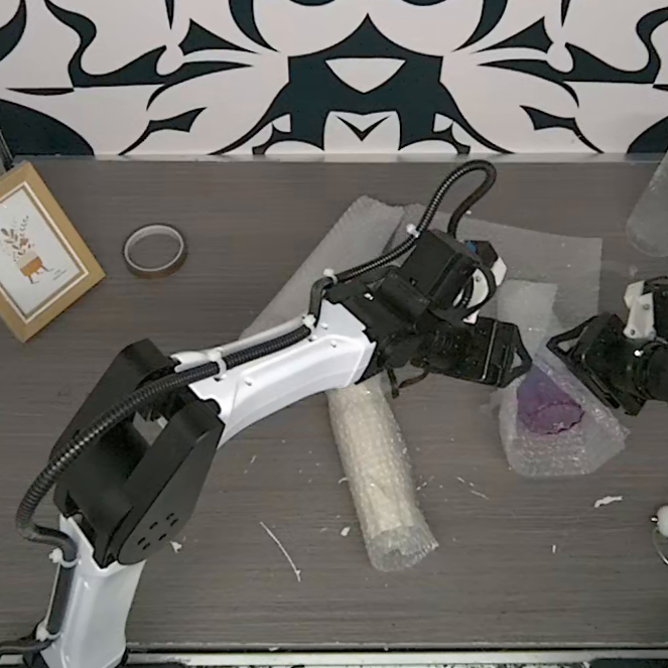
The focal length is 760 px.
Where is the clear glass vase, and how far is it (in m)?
(664, 213), 1.090 m
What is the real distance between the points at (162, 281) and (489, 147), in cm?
57.3
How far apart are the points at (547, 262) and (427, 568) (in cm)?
47.3
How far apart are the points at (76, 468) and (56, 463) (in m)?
0.091
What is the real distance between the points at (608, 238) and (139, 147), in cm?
74.8
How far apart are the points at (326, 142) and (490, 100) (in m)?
0.268
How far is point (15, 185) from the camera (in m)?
0.973
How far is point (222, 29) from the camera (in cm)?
109.0
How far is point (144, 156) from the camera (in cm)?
126.1
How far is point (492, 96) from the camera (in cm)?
118.1
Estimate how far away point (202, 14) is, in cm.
107.0
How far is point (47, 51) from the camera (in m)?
1.110
